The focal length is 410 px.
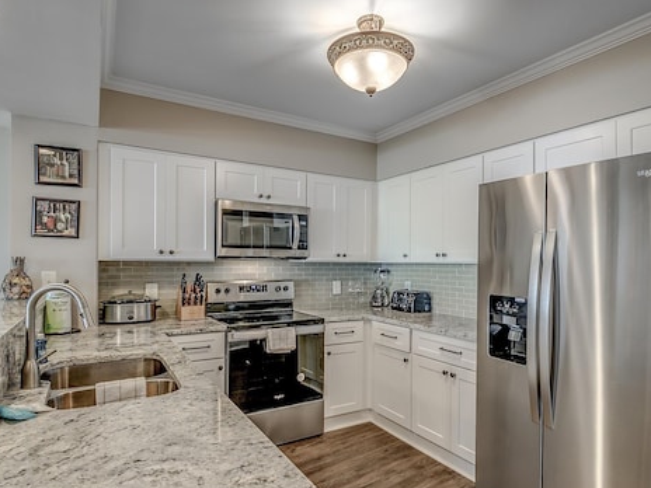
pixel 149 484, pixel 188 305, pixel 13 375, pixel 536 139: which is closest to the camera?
pixel 149 484

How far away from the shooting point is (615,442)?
155 cm

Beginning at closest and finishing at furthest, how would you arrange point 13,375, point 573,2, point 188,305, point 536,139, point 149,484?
point 149,484 → point 13,375 → point 573,2 → point 536,139 → point 188,305

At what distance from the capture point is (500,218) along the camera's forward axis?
2.06m

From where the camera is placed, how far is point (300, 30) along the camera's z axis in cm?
219

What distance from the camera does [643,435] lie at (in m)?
1.47

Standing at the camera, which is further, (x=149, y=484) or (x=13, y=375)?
(x=13, y=375)

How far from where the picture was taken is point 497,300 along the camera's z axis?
205 centimetres

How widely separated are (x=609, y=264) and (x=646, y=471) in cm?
79

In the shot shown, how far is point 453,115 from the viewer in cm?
315

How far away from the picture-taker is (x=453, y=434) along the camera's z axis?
2558 millimetres

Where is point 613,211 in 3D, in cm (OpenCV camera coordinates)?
(114, -13, 160)

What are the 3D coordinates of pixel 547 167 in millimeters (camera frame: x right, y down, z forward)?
(1349, -460, 2470)

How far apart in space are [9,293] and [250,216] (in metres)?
1.55

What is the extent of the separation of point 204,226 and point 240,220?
270 mm

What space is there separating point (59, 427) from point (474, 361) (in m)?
2.13

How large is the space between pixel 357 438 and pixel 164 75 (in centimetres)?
288

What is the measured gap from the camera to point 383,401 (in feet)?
10.5

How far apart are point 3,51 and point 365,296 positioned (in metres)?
3.17

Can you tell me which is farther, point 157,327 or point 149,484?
point 157,327

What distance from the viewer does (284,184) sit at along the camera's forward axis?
347cm

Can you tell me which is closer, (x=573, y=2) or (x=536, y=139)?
(x=573, y=2)

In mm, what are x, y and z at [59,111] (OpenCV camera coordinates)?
(-1599, -794, 2596)
